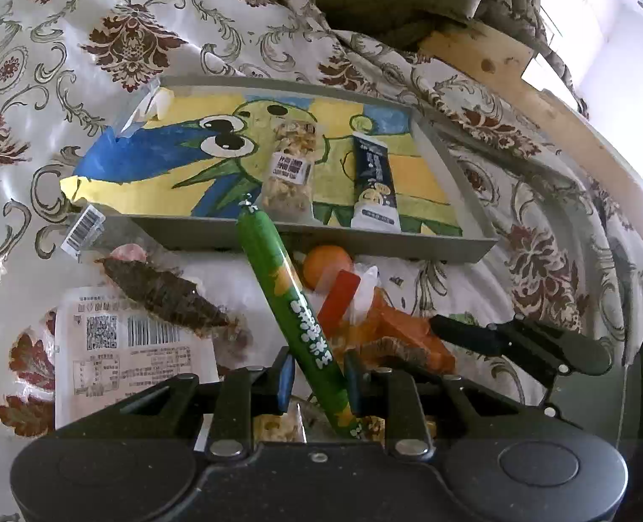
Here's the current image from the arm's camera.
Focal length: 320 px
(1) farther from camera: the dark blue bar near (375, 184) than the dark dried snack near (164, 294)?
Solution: Yes
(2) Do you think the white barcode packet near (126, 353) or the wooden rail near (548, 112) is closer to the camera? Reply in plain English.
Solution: The white barcode packet is closest.
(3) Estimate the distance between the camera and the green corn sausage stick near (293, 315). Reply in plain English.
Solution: Around 120 millimeters.
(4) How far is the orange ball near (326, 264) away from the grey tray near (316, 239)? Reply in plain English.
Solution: ~19 millimeters
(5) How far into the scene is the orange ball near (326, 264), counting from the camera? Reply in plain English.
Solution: It's about 209 millimeters away.
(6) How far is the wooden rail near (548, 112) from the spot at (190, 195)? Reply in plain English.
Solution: Estimated: 522 millimeters.
